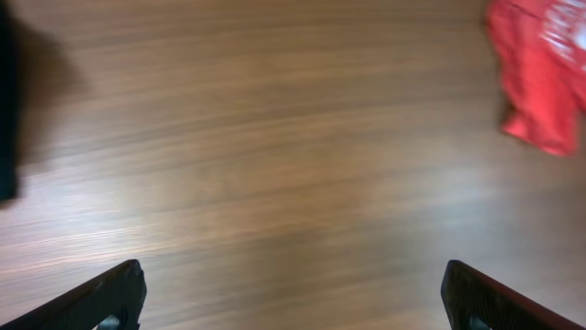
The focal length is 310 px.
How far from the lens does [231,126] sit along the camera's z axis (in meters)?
0.414

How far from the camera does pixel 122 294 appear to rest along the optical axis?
0.084 meters

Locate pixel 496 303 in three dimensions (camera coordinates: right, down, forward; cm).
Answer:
(4.7, 3.2, 7.0)

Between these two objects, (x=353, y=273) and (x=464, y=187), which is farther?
(x=464, y=187)

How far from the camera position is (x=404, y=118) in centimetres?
44.5

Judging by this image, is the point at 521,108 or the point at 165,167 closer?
the point at 165,167

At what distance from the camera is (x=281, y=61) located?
0.439 meters

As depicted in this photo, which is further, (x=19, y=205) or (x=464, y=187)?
(x=464, y=187)

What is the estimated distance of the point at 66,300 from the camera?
6.7 cm

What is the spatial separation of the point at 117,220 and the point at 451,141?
464 millimetres

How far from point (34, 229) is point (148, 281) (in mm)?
147

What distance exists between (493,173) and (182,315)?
1.521 feet

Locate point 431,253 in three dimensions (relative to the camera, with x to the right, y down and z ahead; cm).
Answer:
(18.8, 12.0, 41.3)

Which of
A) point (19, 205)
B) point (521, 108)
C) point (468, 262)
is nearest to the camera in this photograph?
point (19, 205)

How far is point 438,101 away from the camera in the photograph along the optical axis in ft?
1.497

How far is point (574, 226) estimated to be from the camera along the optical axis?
445 mm

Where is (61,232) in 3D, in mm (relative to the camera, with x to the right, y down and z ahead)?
(-277, 81, 367)

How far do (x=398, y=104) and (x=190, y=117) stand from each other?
293 millimetres

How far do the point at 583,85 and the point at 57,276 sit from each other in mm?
781

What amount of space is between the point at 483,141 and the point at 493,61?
0.136m

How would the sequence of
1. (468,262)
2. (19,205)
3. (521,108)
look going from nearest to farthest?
(19,205)
(468,262)
(521,108)

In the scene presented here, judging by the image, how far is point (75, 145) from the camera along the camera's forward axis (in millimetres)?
387

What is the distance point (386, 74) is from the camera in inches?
17.88
